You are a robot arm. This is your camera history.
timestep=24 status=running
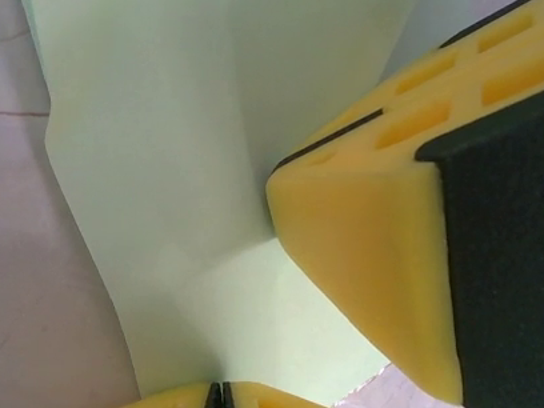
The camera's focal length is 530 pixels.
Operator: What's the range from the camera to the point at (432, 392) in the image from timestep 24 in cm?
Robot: 7.0
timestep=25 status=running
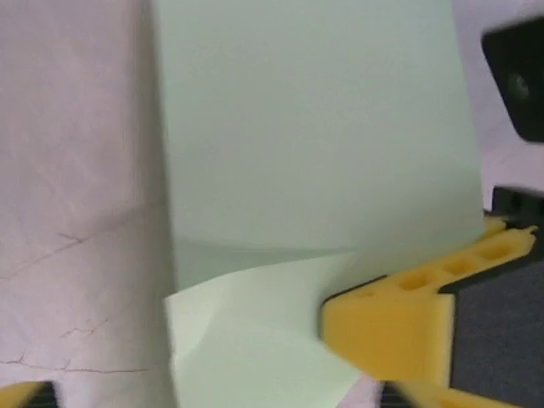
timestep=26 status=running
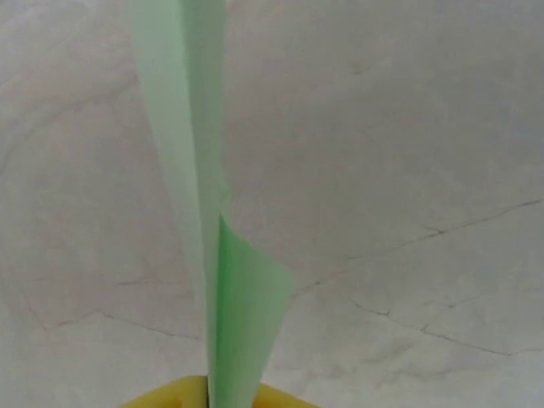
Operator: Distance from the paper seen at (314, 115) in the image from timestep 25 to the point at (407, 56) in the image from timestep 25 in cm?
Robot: 3.9
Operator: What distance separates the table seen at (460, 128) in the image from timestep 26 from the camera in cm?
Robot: 22.5
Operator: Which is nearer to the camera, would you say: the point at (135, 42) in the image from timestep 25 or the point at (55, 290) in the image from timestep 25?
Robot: point at (55, 290) in the image from timestep 25
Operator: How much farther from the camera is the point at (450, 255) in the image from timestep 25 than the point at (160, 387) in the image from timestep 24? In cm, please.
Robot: 8.1
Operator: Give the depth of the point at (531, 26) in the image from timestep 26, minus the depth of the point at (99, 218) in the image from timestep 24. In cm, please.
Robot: 15.1
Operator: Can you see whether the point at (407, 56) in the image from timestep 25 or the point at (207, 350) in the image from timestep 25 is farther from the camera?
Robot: point at (407, 56) in the image from timestep 25
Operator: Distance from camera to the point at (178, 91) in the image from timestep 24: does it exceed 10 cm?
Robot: no
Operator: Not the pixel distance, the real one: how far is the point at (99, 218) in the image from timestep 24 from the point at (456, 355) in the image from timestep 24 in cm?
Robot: 5.1
